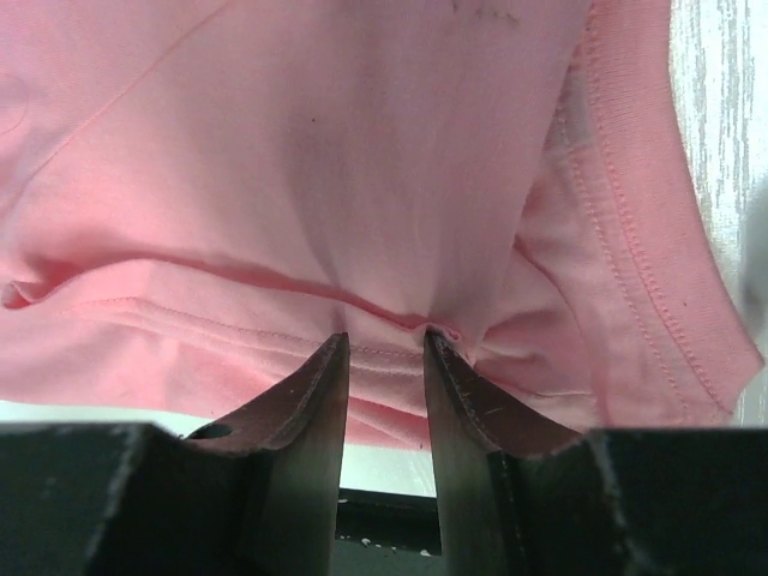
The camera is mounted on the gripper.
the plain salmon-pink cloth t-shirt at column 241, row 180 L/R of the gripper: left
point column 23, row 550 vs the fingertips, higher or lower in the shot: lower
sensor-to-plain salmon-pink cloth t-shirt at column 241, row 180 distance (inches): 6
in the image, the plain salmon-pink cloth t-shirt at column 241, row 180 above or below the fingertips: above
